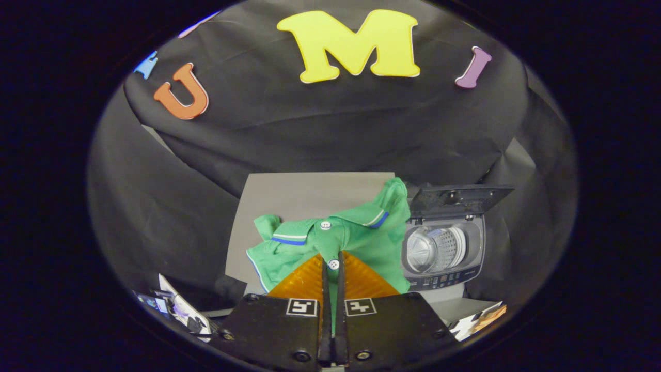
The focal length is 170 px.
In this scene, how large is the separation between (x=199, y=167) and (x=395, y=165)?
44.68 inches

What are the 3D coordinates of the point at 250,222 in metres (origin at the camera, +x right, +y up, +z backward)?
(-0.187, -0.086, -0.328)

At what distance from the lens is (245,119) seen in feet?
1.738

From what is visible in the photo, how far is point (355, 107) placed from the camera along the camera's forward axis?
521 mm

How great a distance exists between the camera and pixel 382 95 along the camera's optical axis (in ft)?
1.515

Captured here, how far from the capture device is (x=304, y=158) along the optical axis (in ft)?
2.662

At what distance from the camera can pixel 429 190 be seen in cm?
34.3

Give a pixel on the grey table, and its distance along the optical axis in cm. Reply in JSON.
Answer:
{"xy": [304, 199], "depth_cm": 34.4}

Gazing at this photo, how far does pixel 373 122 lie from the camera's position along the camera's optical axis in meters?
0.595

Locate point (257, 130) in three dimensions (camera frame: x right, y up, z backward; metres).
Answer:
(-0.326, 0.278, -0.609)

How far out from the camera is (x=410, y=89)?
41.8 centimetres

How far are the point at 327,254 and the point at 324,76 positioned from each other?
1.686ft

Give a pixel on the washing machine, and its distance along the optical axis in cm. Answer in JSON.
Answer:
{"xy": [444, 248], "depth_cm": 67.0}

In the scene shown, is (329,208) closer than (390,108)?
Yes

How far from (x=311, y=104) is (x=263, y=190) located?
0.373 meters

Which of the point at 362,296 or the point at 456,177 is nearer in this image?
the point at 362,296

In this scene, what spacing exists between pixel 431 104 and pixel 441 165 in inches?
19.45

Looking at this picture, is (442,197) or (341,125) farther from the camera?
(341,125)

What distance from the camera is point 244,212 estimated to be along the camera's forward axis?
0.343 metres
